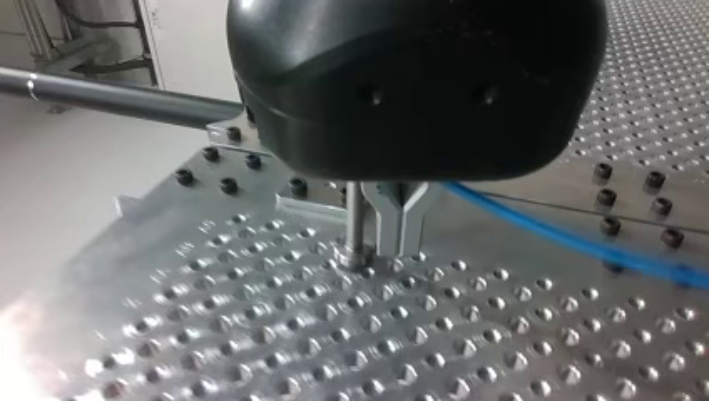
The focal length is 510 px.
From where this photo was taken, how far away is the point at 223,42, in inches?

64.2 in

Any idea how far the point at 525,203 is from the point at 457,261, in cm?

7.0 cm

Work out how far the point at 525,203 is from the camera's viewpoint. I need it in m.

0.294 m

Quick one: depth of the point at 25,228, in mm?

1380 mm

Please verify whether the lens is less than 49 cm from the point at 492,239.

yes

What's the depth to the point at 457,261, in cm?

25.2 cm

